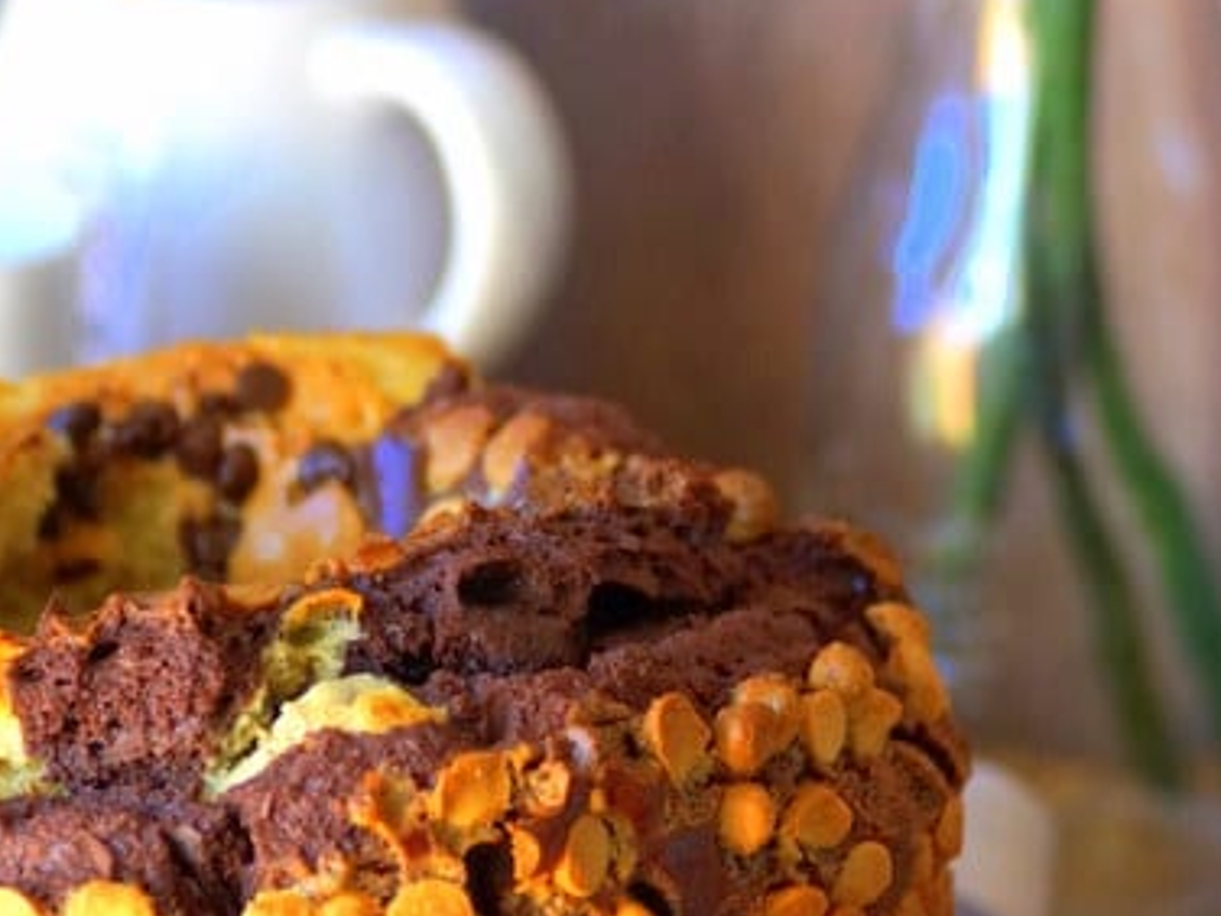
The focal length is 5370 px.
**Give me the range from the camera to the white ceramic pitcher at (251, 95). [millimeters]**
889 mm

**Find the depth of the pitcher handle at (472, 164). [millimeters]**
876 mm

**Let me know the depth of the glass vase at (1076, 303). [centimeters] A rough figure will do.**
90 cm

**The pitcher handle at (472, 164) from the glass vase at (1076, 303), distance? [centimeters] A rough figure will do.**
11 cm

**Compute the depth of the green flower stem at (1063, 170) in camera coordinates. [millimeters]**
892 mm

